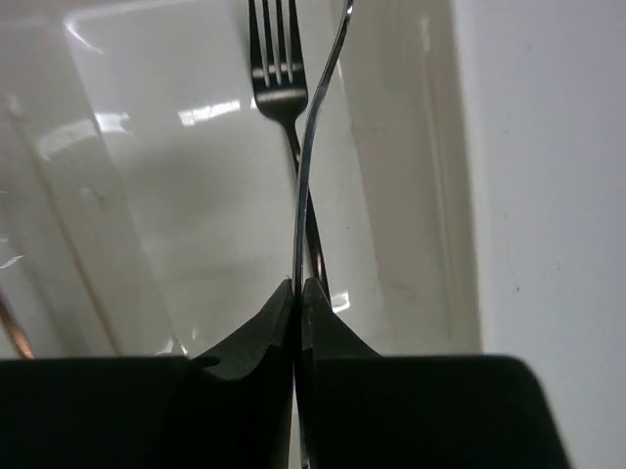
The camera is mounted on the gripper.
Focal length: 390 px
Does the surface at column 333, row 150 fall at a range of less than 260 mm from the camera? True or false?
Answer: True.
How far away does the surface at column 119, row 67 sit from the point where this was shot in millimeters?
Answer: 169 mm.
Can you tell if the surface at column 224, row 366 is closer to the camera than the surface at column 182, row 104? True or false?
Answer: True.
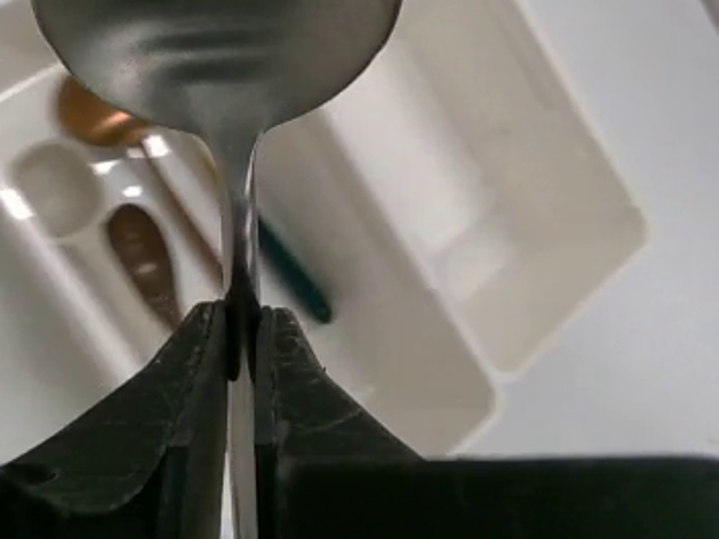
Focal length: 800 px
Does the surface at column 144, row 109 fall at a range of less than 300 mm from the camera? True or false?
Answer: True.
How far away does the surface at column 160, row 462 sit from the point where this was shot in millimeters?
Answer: 76 mm.
